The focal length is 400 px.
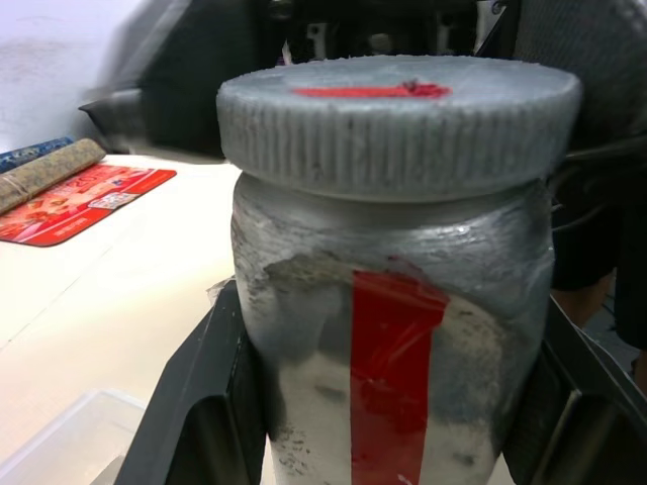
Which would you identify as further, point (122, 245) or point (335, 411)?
point (122, 245)

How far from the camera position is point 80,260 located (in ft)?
1.352

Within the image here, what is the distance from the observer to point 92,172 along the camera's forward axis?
63.8 centimetres

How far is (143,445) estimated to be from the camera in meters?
0.055

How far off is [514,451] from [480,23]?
100 millimetres

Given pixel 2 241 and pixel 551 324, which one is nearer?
pixel 551 324

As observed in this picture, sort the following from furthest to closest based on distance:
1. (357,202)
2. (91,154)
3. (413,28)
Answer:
1. (91,154)
2. (413,28)
3. (357,202)

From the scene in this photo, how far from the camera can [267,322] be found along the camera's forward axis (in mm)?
61

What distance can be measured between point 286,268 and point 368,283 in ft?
0.038

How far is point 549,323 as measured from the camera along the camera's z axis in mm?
67

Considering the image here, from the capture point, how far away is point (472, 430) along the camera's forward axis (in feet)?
0.203

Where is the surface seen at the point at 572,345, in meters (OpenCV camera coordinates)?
(0.040, 0.016, 0.063)

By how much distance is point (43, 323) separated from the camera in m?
0.325

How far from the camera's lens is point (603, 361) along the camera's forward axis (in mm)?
61

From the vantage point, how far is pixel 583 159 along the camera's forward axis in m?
0.070

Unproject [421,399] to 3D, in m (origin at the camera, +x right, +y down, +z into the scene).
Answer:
(0.014, 0.023, 0.058)

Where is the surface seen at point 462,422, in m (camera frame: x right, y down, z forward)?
(0.021, 0.028, 0.061)

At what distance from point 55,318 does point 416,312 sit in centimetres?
36.7

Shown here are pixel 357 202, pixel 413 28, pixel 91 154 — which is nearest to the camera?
pixel 357 202

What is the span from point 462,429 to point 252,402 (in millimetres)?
35

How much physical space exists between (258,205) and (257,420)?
0.040m

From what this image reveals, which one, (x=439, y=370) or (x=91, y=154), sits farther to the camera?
(x=91, y=154)

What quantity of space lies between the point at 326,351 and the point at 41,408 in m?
0.267
